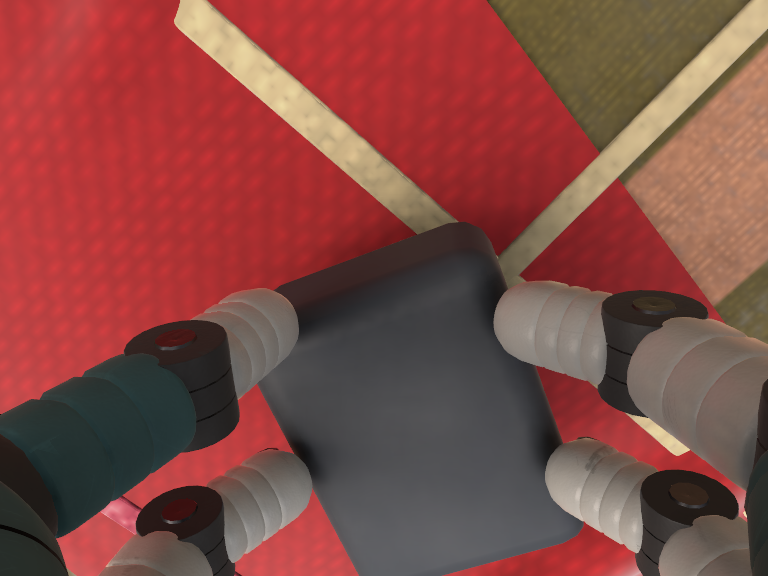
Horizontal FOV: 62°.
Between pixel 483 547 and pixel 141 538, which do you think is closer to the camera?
pixel 141 538

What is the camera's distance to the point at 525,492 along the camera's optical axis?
5.73 inches

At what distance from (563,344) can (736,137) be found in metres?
0.094

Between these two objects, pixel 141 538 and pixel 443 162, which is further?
pixel 443 162

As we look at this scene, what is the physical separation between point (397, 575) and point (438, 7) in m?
0.138

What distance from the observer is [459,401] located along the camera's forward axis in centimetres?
13.8

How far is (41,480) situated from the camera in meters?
0.079

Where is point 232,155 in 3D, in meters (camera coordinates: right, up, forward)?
(-0.040, 0.035, 0.170)

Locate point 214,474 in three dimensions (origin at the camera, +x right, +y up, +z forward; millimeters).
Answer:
(-54, -60, 206)

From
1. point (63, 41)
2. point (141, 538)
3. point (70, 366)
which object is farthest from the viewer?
point (70, 366)

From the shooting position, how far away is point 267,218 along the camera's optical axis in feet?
0.576

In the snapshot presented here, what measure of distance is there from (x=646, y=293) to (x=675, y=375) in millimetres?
23

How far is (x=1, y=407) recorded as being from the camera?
20.0cm

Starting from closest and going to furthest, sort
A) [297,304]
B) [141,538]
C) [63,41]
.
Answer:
[141,538], [297,304], [63,41]

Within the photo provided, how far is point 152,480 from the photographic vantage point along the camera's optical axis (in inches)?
8.17

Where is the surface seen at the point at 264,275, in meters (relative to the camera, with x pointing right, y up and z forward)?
(-0.034, 0.004, 0.181)

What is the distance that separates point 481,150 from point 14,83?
122 millimetres

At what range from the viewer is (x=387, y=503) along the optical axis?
0.486ft

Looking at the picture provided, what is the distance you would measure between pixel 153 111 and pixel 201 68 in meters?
0.017

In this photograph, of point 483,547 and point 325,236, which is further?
point 325,236

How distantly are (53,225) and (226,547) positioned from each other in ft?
0.351

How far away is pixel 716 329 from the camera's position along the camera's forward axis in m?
0.094

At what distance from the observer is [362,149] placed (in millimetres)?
167
